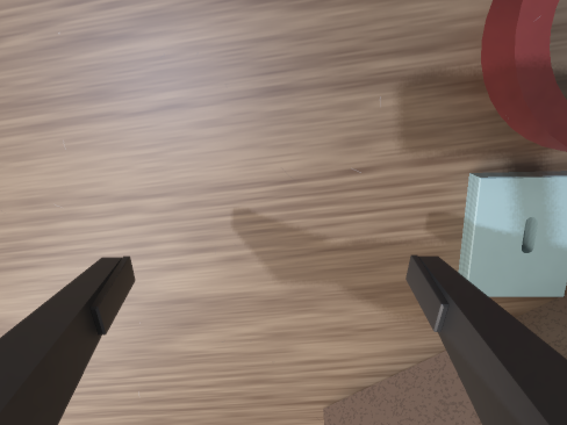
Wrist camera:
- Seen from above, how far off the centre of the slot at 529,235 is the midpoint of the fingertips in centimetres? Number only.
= 11.8
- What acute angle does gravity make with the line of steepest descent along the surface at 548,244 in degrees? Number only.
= 90
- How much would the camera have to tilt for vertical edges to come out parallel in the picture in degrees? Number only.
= 70
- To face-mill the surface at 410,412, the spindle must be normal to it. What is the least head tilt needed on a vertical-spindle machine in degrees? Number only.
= 90
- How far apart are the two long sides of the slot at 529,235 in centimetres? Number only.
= 0.6
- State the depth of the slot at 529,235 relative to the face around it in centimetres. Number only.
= 0.7
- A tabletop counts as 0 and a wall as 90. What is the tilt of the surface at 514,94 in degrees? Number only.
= 90
